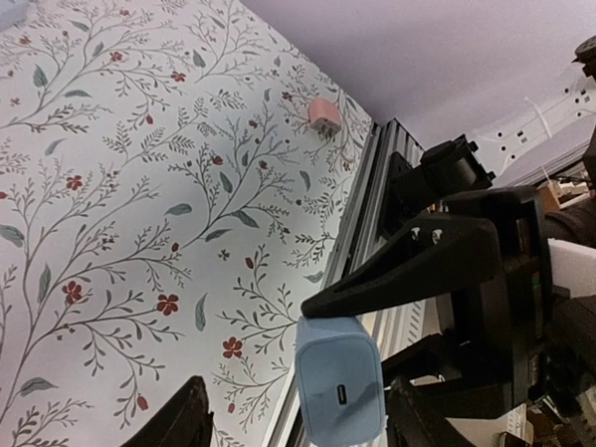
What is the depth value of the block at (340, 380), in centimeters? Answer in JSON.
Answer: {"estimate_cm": 10.0}
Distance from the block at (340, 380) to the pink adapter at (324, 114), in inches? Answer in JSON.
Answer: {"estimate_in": 15.5}
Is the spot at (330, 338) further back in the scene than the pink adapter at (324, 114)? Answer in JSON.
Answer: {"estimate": false}
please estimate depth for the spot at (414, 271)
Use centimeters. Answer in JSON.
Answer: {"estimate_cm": 11.6}
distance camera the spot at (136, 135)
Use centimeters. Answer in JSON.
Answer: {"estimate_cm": 28.2}
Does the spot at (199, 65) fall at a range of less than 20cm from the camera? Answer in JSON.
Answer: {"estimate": false}
